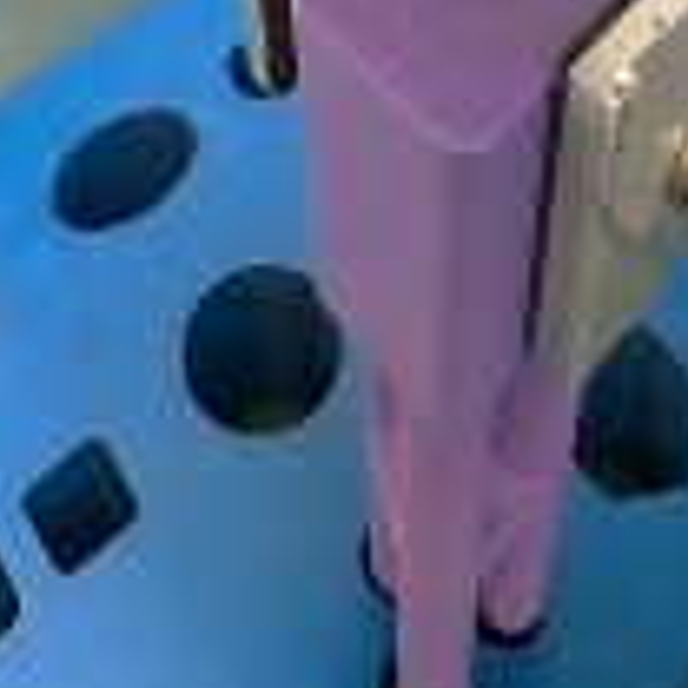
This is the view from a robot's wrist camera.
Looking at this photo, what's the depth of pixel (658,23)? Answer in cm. About 10.5 cm.
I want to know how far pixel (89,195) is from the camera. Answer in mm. Roughly 323 mm.
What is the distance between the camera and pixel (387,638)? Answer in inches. About 9.4 in.
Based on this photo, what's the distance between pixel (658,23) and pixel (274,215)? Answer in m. 0.200 m
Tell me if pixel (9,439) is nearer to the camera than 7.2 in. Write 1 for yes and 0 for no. 0
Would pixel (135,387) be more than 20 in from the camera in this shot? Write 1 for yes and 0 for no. 0
